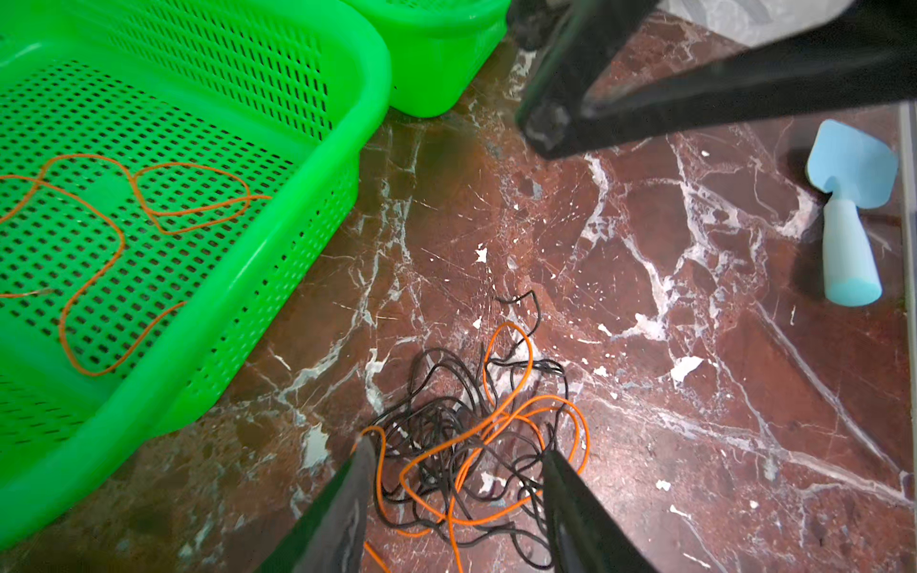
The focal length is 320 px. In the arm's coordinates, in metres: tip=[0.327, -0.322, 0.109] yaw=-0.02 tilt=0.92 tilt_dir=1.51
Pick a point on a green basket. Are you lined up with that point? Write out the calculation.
Green basket: at (250, 88)
Spot straight below the gripper: (443, 461)
Gap right in the image ≈ -0.148 m
Gap up in the image ≈ 0.231 m
Image right, in the arm's axes = (cos(yaw), sin(yaw)) = (cos(-0.02), sin(-0.02)) = (1.000, -0.020)
Image up, in the arm's axes = (-sin(yaw), cos(yaw)) = (0.020, 1.000)
Move = gap right · image right + gap up · image up = -0.148 · (1.000, -0.020) + 0.231 · (0.020, 1.000) = (-0.143, 0.234) m
Goal = tip + move = (0.327, -0.322) + (-0.143, 0.234) = (0.184, -0.088) m
Distance to move = √((-0.143)² + 0.234²) = 0.274 m
Lined up (within 0.02 m)? 0.274 ≥ 0.02, so no
